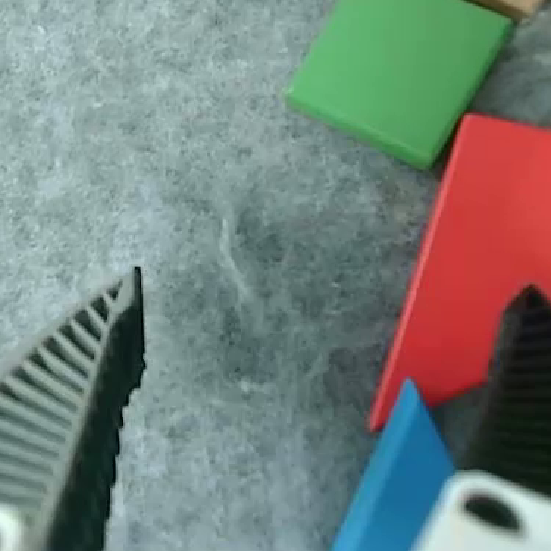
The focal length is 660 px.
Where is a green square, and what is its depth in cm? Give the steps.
Location: (400, 59)
Edge pixels: (327, 26), (471, 96)
Size in the image = √((471 − 327)² + (96 − 26)²) = 160 px
Real size ≈ 3.4 cm
Distance = focal length × real size ÷ size in the image = 660 × 3.4 ÷ 160 = 14.0 cm
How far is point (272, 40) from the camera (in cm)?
15.9
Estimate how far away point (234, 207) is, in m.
0.154
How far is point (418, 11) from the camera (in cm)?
14.2
